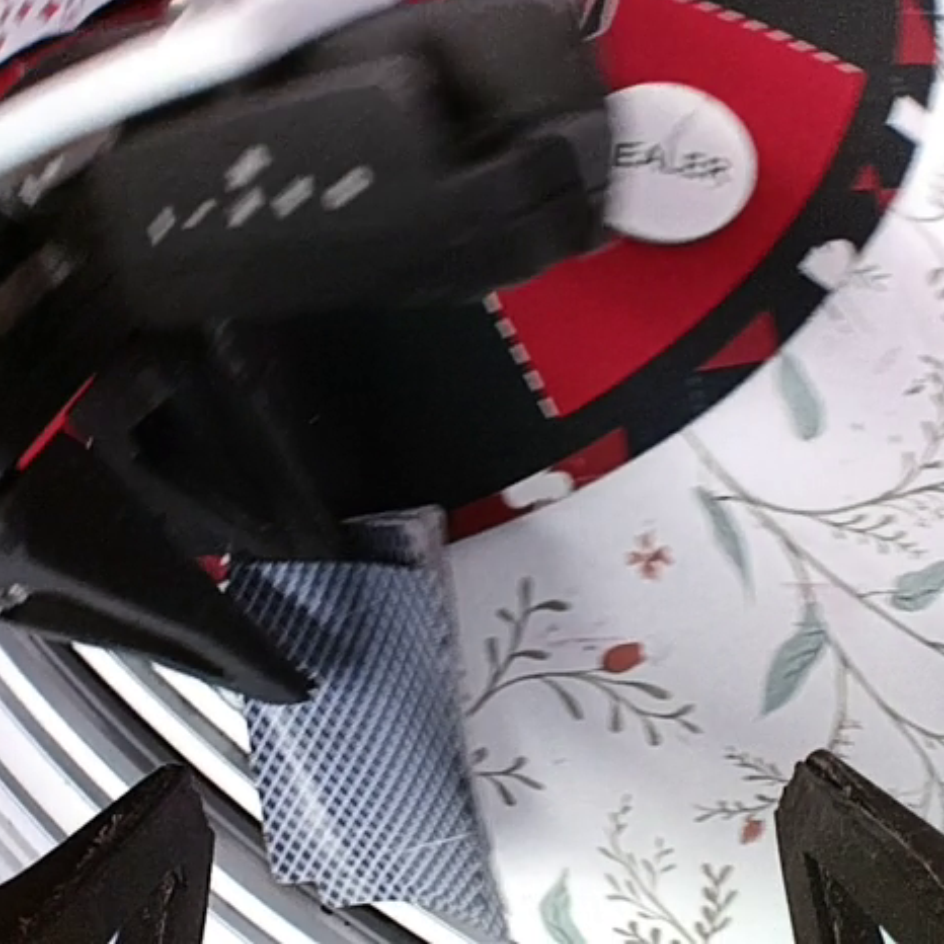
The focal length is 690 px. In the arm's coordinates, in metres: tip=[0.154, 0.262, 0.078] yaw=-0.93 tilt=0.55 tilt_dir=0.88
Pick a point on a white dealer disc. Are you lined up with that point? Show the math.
White dealer disc: pixel (679, 161)
Going straight down, the gripper lands at: (534, 692)
Gap right in the image ≈ 0.043 m
Gap up in the image ≈ 0.134 m
Image right, in the arm's axes = (cos(yaw), sin(yaw)) = (cos(-0.93), sin(-0.93)) = (0.598, -0.802)
Image up, in the arm's axes = (-sin(yaw), cos(yaw)) = (0.802, 0.598)
Move = gap right × image right + gap up × image up = 0.043 × (0.598, -0.802) + 0.134 × (0.802, 0.598) = (0.133, 0.046) m
Goal = tip + move = (0.154, 0.262) + (0.133, 0.046) = (0.287, 0.308) m
Length of the move = √(0.133² + 0.046²) = 0.141 m
Lined up (within 0.02 m)? 0.141 ≥ 0.02, so no
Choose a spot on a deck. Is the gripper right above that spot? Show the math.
Deck: pixel (365, 762)
Going straight down, the gripper lands at: (534, 692)
Gap right in the image ≈ -0.037 m
Gap up in the image ≈ -0.012 m
Image right, in the arm's axes = (cos(yaw), sin(yaw)) = (cos(-0.93), sin(-0.93)) = (0.598, -0.802)
Image up, in the arm's axes = (-sin(yaw), cos(yaw)) = (0.802, 0.598)
Move = gap right × image right + gap up × image up = -0.037 × (0.598, -0.802) + (-0.012) × (0.802, 0.598) = (-0.032, 0.022) m
Goal = tip + move = (0.154, 0.262) + (-0.032, 0.022) = (0.122, 0.284) m
Length of the move = √((-0.032)² + 0.022²) = 0.039 m
Lined up (within 0.02 m)? 0.039 ≥ 0.02, so no
